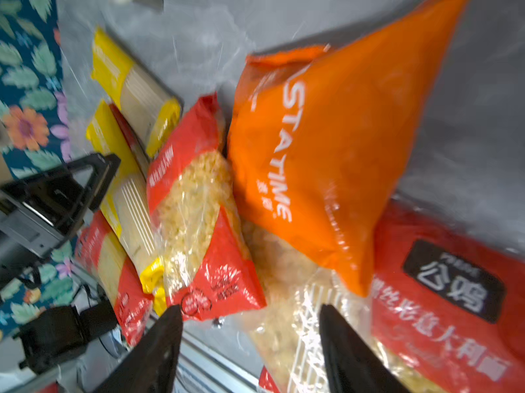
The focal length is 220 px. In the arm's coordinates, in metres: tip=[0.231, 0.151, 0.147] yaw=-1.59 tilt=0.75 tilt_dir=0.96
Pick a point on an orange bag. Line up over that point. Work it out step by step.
Orange bag: at (329, 105)
Spot straight below the gripper: (313, 262)
Error right in the picture ≈ 0.011 m
Error up in the picture ≈ 0.097 m
Picture right, in the arm's axes = (cos(yaw), sin(yaw)) = (cos(-1.59), sin(-1.59)) = (-0.019, -1.000)
Picture up, in the arm's axes = (-sin(yaw), cos(yaw)) = (1.000, -0.019)
Move = error right × picture right + error up × picture up = 0.011 × (-0.019, -1.000) + 0.097 × (1.000, -0.019) = (0.097, -0.013) m
Target = tip + move = (0.231, 0.151) + (0.097, -0.013) = (0.328, 0.138) m
Distance to move = √(0.097² + (-0.013)²) = 0.098 m
Lined up already (within 0.02 m)? 0.098 ≥ 0.02, so no
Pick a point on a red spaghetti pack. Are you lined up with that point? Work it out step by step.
Red spaghetti pack: at (211, 280)
Spot straight below the gripper: (313, 262)
Error right in the picture ≈ -0.078 m
Error up in the picture ≈ -0.028 m
Picture right, in the arm's axes = (cos(yaw), sin(yaw)) = (cos(-1.59), sin(-1.59)) = (-0.019, -1.000)
Picture up, in the arm's axes = (-sin(yaw), cos(yaw)) = (1.000, -0.019)
Move = error right × picture right + error up × picture up = -0.078 × (-0.019, -1.000) + (-0.028) × (1.000, -0.019) = (-0.027, 0.079) m
Target = tip + move = (0.231, 0.151) + (-0.027, 0.079) = (0.204, 0.230) m
Distance to move = √((-0.027)² + 0.079²) = 0.083 m
Lined up (within 0.02 m)? 0.083 ≥ 0.02, so no
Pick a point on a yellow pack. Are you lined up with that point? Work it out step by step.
Yellow pack: at (149, 108)
Spot straight below the gripper: (313, 262)
Error right in the picture ≈ -0.258 m
Error up in the picture ≈ 0.148 m
Picture right, in the arm's axes = (cos(yaw), sin(yaw)) = (cos(-1.59), sin(-1.59)) = (-0.019, -1.000)
Picture up, in the arm's axes = (-sin(yaw), cos(yaw)) = (1.000, -0.019)
Move = error right × picture right + error up × picture up = -0.258 × (-0.019, -1.000) + 0.148 × (1.000, -0.019) = (0.153, 0.255) m
Target = tip + move = (0.231, 0.151) + (0.153, 0.255) = (0.384, 0.406) m
Distance to move = √(0.153² + 0.255²) = 0.297 m
Lined up (within 0.02 m)? 0.297 ≥ 0.02, so no
